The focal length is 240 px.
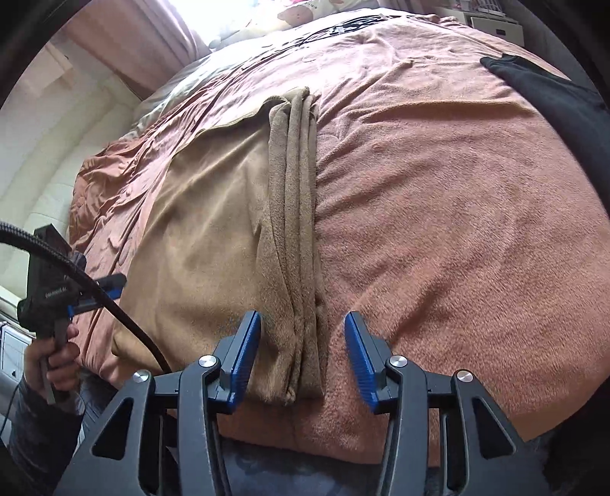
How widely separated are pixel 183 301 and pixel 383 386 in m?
0.16

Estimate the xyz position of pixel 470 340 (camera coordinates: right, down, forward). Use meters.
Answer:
(0.086, 0.044, 0.097)

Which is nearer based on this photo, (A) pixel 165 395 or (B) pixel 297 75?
(A) pixel 165 395

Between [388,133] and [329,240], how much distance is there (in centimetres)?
11.9

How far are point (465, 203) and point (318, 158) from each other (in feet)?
0.45

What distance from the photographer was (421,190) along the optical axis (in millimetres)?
152

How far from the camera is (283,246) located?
6.27 inches

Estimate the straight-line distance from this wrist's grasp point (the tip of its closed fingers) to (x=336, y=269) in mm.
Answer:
42

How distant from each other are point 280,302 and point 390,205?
0.10 meters

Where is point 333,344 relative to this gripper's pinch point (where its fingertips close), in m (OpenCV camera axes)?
(0.016, 0.015, 0.004)

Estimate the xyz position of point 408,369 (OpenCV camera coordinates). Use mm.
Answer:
(38, 41, 74)

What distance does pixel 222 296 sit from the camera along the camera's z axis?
0.16 metres

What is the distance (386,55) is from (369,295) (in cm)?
41.2

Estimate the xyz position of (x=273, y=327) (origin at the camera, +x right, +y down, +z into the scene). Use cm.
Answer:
(-1.8, 4.2, 13.7)

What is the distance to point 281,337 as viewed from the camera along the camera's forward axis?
13.3 cm

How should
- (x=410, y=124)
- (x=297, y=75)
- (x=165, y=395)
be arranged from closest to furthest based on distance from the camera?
1. (x=165, y=395)
2. (x=410, y=124)
3. (x=297, y=75)

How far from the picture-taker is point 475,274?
110 millimetres

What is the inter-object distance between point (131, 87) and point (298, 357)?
2023 mm

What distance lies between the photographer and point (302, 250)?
160 mm

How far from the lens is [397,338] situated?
116 millimetres

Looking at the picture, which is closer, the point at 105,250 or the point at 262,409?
the point at 262,409

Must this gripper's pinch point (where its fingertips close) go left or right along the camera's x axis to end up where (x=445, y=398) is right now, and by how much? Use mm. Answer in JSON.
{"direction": "right", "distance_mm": 50}

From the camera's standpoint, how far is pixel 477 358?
91mm

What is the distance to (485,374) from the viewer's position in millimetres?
84

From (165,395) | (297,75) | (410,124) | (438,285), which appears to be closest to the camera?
(165,395)

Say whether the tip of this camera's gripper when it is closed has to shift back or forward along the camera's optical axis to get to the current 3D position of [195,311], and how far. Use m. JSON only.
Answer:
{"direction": "forward", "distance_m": 0.037}

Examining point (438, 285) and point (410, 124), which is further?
point (410, 124)
